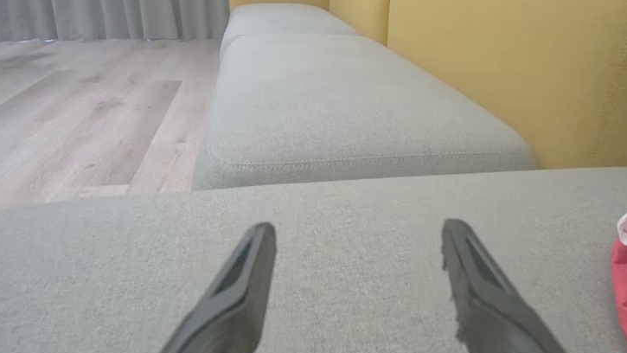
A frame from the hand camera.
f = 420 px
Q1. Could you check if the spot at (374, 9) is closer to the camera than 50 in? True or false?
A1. false

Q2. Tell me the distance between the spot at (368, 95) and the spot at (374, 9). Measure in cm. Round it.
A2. 106 cm

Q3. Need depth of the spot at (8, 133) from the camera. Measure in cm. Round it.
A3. 167 cm

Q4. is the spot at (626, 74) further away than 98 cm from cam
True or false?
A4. false

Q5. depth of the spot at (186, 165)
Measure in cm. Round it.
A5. 141 cm

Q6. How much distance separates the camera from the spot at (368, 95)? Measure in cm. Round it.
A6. 80 cm

